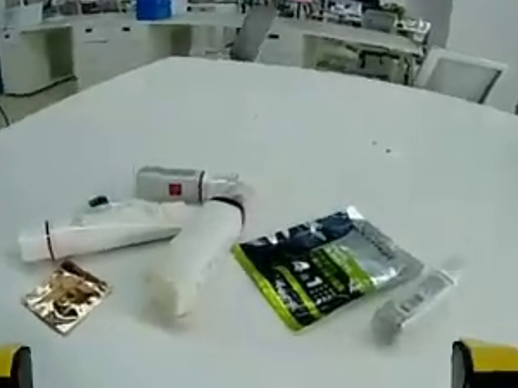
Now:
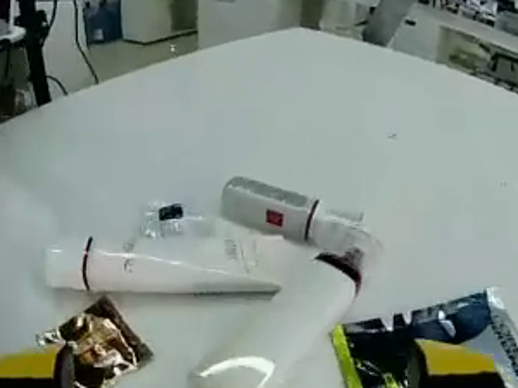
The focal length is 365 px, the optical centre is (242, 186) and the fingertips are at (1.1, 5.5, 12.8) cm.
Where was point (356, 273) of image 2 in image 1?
[241, 207]
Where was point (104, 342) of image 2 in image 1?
[75, 288]
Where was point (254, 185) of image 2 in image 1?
[157, 170]
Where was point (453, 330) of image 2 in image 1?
[324, 236]
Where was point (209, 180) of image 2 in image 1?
[121, 176]
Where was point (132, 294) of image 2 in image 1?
[86, 254]
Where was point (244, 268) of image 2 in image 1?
[160, 221]
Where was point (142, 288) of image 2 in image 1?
[93, 248]
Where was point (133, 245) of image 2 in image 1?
[80, 220]
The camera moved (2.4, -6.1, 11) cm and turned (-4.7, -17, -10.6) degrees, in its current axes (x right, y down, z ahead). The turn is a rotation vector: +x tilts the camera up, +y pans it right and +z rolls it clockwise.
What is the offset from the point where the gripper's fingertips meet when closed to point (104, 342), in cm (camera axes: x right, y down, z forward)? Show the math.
Match in image 1: (75, 288)
Lens distortion: too large to triangulate
Depth by eye ≈ 21.5 cm
Right of the camera ≈ -9.2 cm
Down from the camera ≈ 10.4 cm
From the fingertips = (right, down, depth) - fingertips = (-9.2, 10.4, 21.5) - (1.1, 5.5, 12.8) = (-10.3, 4.9, 8.7) cm
Would the fingertips close on that exact spot? no
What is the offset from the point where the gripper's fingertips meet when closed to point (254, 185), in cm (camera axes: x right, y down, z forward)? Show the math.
Match in image 1: (157, 170)
Lens distortion: small
Without the rotation = (157, 170) rotated by (4.7, 17, 10.6) degrees = (273, 135)
Disparity in y = 135 - 185 = -50 px
Pixels from centre = 135 - 186 = -51 px
Depth = (focal length × move down - pixels from centre × move ahead) / disparity = (365 × (-6.1) - (-51) × 11) / (-50) = (-2226.5 - (-561)) / (-50) = -1665.5 / (-50) = 33.3 cm
Right of the camera = (x - centre x) × depth / focal length = (254 - 242) × 33.3 / 365 = 1.1 cm
Down from the camera = (y - centre y) × depth / focal length = (185 - 186) × 33.3 / 365 = -0.1 cm
From the fingertips = (right, down, depth) - fingertips = (1.1, -0.1, 33.3) - (1.1, 5.5, 12.8) = (0.0, -5.6, 20.5) cm
Would the fingertips close on that exact spot? no
